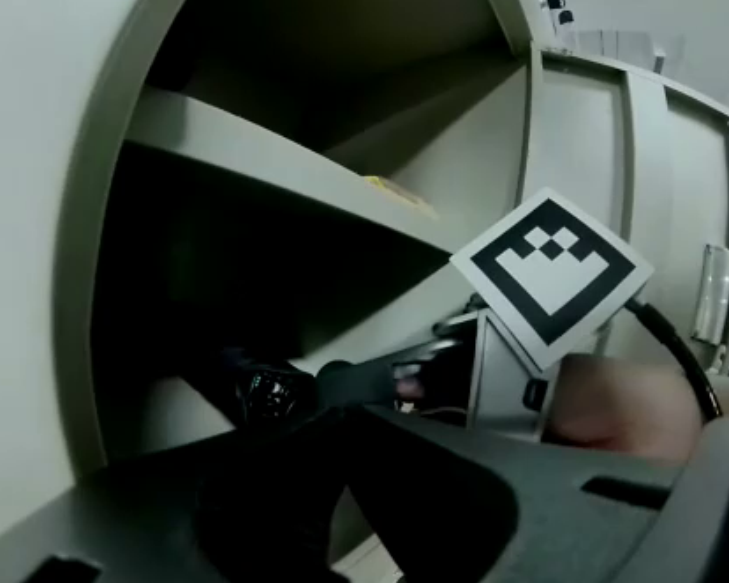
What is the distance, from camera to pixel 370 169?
0.335 meters

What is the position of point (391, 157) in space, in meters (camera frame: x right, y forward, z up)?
(0.037, 0.314, 0.170)

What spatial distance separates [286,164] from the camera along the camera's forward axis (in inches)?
3.98

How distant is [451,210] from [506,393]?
8.44 inches

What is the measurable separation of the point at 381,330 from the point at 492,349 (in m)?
0.221

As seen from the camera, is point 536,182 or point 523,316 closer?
point 523,316

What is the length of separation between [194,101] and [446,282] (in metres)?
0.249

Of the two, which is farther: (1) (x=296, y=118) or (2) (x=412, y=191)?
(1) (x=296, y=118)

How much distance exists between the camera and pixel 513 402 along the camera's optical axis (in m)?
0.088

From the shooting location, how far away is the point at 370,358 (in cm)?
32.4

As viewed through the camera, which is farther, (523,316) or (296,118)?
(296,118)

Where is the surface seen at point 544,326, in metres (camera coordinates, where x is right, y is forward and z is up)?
(0.067, 0.090, -0.014)

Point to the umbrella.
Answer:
[303,391]

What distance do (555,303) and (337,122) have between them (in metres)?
0.425

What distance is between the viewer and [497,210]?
234 mm

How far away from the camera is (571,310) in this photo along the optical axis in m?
0.087

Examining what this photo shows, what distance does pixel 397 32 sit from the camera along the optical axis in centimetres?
24.1

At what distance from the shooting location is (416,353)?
0.130 meters
